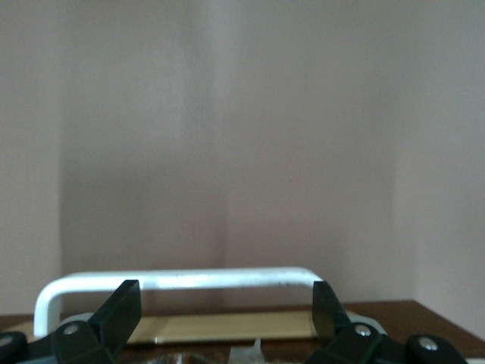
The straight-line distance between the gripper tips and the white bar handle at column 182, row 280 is 3 cm.
